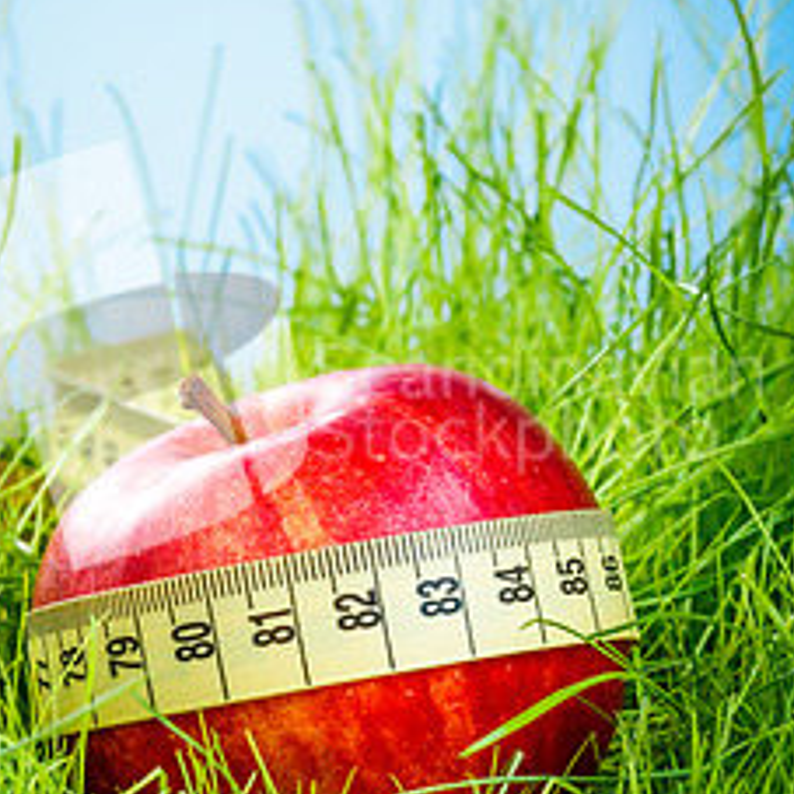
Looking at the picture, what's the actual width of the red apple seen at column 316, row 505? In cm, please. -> ~7 cm
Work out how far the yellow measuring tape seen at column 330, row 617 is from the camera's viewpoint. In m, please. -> ~0.35 m
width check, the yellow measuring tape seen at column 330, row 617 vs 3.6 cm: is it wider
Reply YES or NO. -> NO
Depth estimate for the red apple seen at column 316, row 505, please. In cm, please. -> ~35 cm
